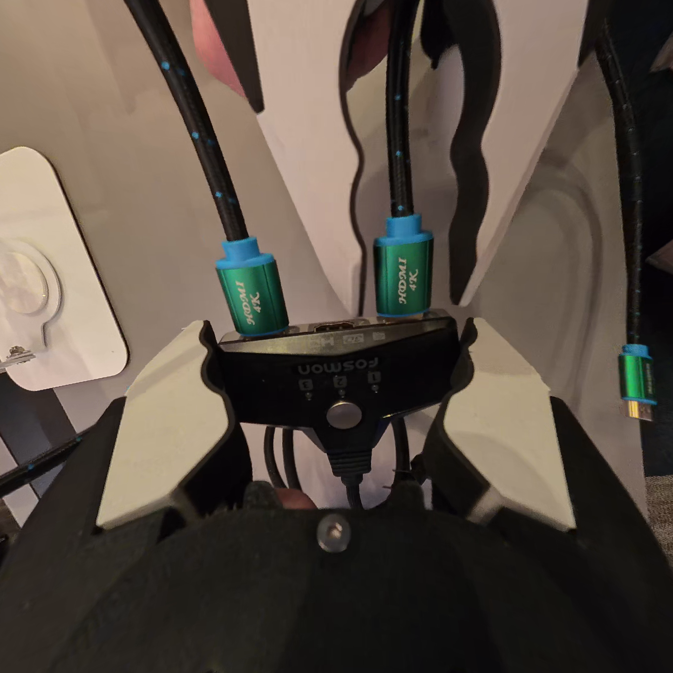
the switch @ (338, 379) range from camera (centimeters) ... 11
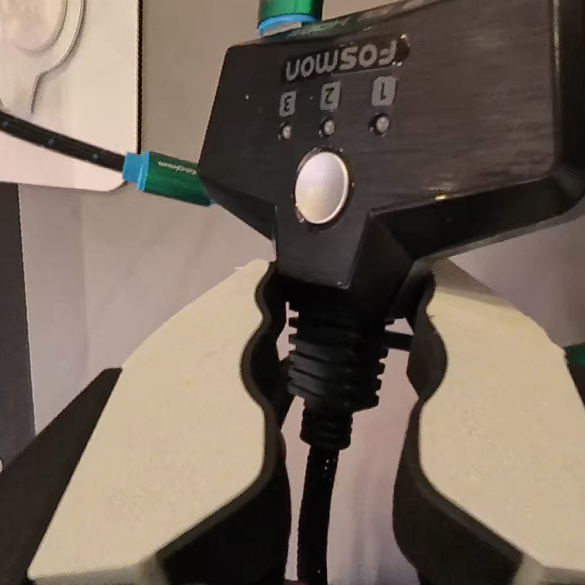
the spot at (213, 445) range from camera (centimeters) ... 8
